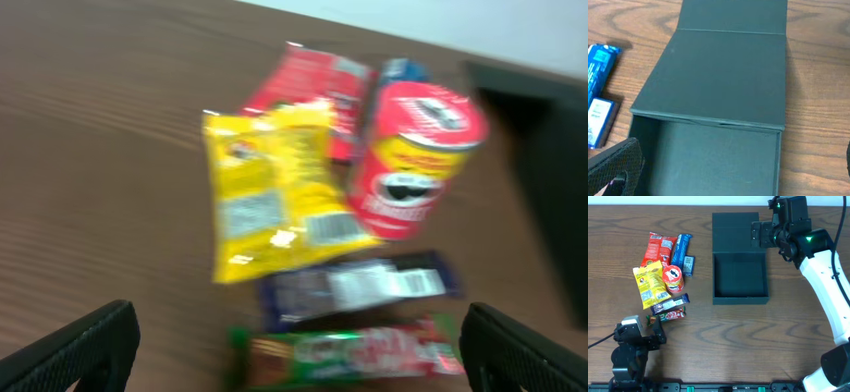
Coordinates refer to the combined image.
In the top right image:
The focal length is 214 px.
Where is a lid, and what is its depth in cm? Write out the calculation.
Pixel: (723, 72)
Endpoints: (659, 60), (785, 63)
Size in the image = √((785 − 659)² + (63 − 60)²) = 126 px
Actual size ≈ 20.2 cm
Distance from the camera = focal length × actual size / size in the image = 214 × 20.2 / 126 = 34.3 cm
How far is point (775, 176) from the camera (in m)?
0.282
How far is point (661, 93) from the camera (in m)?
0.302
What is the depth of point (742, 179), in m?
0.314
